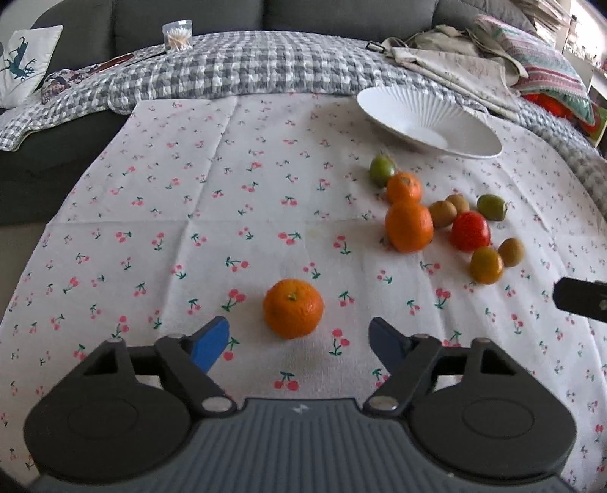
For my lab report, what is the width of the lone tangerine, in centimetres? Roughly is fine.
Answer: 4 cm
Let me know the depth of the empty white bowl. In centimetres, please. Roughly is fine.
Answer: 37 cm
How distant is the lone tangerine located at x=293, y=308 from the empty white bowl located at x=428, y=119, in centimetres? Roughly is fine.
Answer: 38 cm
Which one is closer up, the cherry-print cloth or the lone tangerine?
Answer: the lone tangerine
